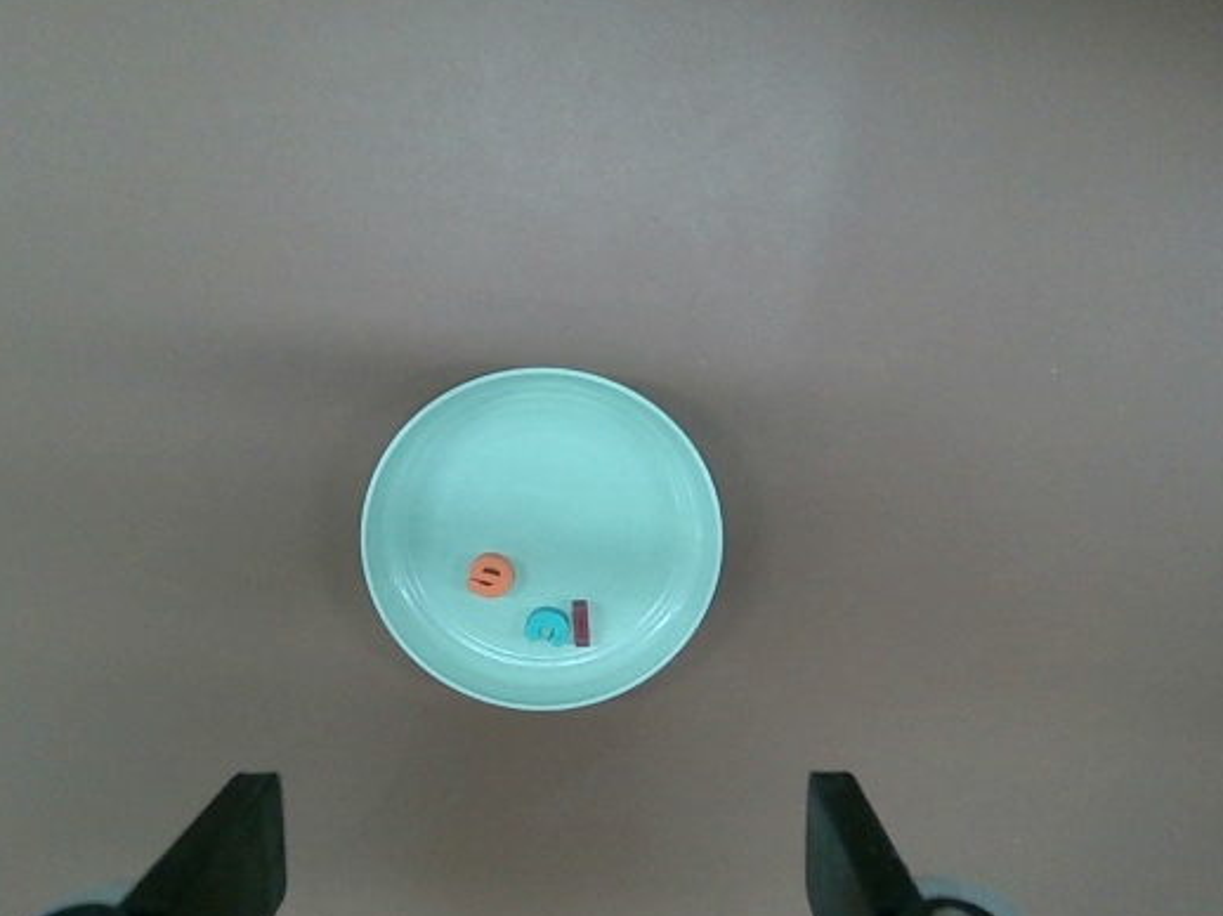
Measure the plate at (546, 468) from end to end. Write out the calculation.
Physical size ~ 19.7 cm
Edge pixels: (362, 539), (721, 539)
Size in pixels = 721 - 362 = 359 px
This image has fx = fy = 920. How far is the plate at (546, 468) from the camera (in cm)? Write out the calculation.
Depth = focal length * physical size / size in pixels = 920 * 19.7 / 359 = 50.5 cm
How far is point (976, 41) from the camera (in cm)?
47.8
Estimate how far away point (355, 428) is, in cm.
51.0
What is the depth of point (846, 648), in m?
0.550
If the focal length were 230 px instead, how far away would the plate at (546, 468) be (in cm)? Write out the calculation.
Depth = focal length * physical size / size in pixels = 230 * 19.7 / 359 = 12.6 cm
